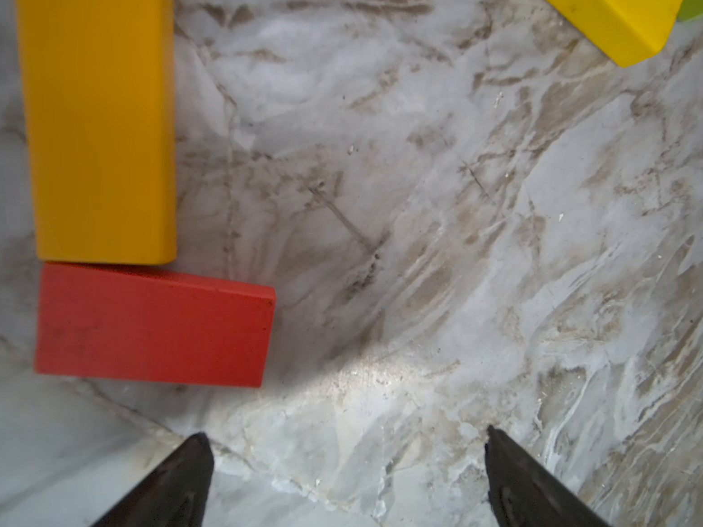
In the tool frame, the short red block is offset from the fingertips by 6 centimetres to the left, 4 centimetres up and 1 centimetre forward.
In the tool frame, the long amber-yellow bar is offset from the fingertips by 7 centimetres to the left, 8 centimetres up and 3 centimetres forward.
